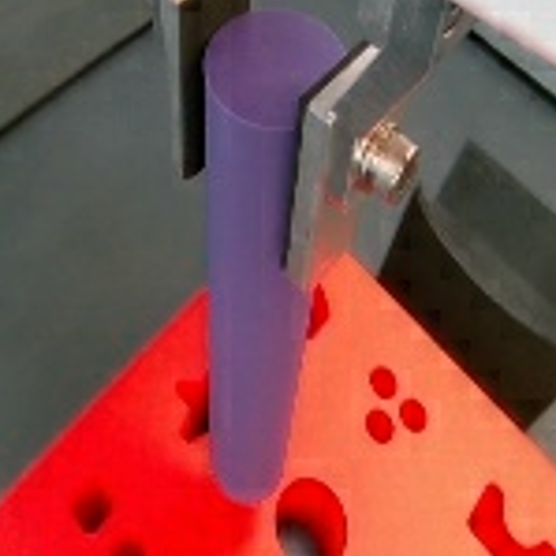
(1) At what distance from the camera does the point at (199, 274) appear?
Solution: roughly 38.5 cm
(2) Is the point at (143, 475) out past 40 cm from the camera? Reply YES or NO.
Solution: NO
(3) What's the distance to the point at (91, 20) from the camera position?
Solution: roughly 44.5 cm
